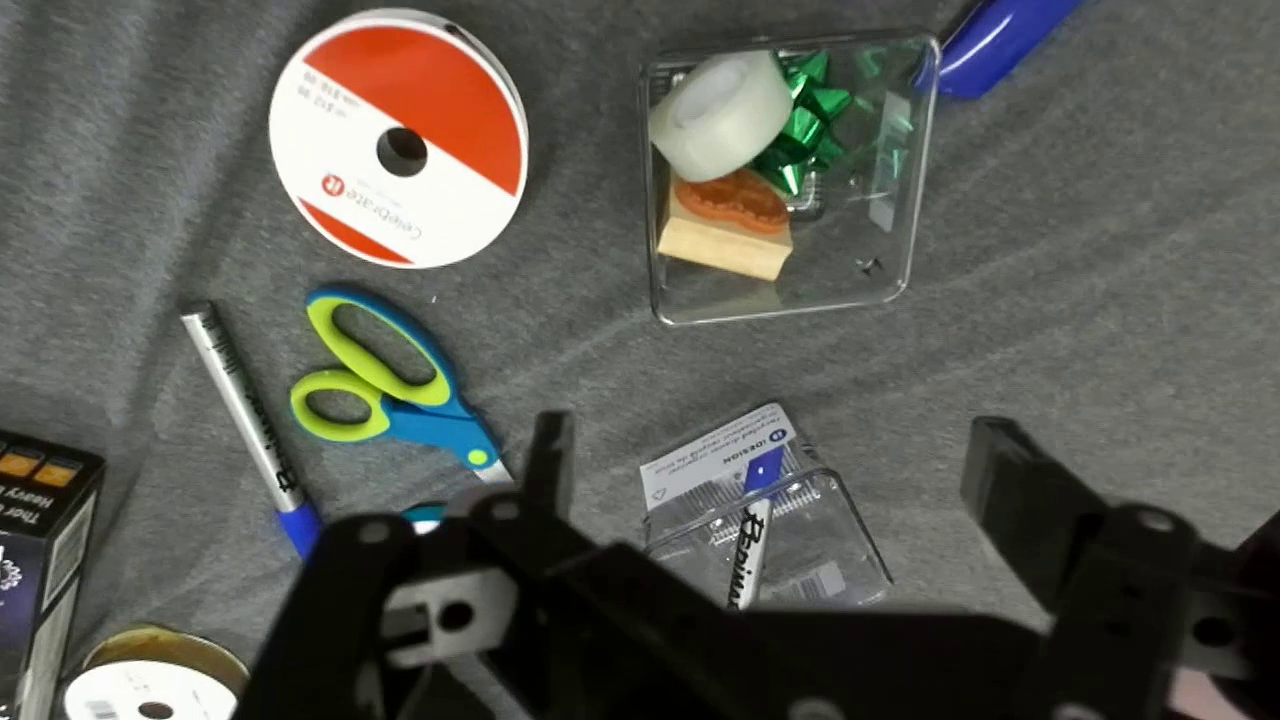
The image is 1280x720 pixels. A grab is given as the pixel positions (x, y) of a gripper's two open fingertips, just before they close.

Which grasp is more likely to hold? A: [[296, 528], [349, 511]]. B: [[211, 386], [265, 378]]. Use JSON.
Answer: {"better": "B", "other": "slips"}

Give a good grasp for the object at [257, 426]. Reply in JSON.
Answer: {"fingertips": [[232, 438], [290, 420]]}

